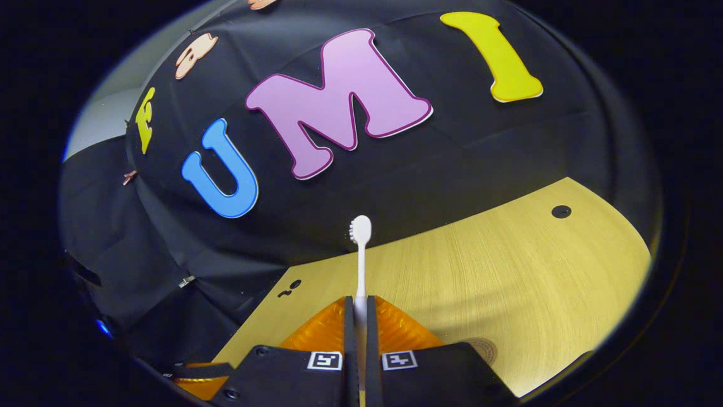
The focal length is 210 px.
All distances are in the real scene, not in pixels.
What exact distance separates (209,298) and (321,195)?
0.81 m

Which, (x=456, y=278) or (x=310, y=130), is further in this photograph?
(x=310, y=130)

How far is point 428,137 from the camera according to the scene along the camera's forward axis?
1.390ft

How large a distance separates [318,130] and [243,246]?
1.834 feet

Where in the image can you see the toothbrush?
(360, 255)

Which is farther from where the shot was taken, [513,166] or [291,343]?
[513,166]

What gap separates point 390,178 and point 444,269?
273 mm

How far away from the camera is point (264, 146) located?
46.2 cm

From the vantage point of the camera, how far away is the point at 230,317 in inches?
26.74

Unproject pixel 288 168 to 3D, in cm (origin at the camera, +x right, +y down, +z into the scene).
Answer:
(-18.9, -10.5, 49.5)

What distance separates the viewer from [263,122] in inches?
16.75

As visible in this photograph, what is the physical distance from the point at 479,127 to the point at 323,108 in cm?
36.3

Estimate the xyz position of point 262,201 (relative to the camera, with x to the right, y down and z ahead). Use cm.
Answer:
(-29.5, -0.8, 55.9)

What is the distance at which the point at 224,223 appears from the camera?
2.008 feet

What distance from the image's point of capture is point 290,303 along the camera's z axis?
1.712 feet

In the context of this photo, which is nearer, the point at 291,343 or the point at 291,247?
the point at 291,343

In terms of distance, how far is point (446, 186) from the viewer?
0.48 meters

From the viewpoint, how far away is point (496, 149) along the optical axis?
1.339ft
